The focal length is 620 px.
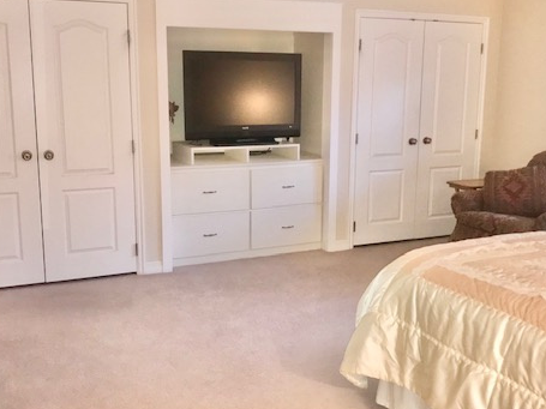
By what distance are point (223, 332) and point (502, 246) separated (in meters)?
1.65

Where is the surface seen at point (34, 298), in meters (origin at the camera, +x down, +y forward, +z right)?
(0.63, 4.16, -1.60)

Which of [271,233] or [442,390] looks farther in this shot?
[271,233]

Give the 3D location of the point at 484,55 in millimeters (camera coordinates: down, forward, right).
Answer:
(-1344, 5627, 1909)

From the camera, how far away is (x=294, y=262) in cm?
503

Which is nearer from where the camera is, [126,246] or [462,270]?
[462,270]

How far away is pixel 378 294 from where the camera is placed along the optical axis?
2.63m

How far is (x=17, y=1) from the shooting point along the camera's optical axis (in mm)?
4045

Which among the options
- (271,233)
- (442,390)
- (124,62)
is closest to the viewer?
(442,390)

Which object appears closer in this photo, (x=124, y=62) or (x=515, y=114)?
(x=124, y=62)

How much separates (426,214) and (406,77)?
49.8 inches

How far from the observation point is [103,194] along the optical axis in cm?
450

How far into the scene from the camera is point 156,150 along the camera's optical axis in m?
4.60

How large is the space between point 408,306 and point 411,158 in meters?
3.23

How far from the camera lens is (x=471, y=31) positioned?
551 cm

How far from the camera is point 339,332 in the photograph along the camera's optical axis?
3584 mm

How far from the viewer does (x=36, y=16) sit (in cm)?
410

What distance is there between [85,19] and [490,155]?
3780mm

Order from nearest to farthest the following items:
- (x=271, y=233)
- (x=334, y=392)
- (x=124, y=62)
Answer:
(x=334, y=392) < (x=124, y=62) < (x=271, y=233)

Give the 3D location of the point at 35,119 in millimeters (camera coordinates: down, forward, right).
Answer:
(-577, 4211, -1609)

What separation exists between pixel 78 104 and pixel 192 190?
3.48 feet

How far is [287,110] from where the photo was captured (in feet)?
17.3

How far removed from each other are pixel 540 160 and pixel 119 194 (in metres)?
3.30
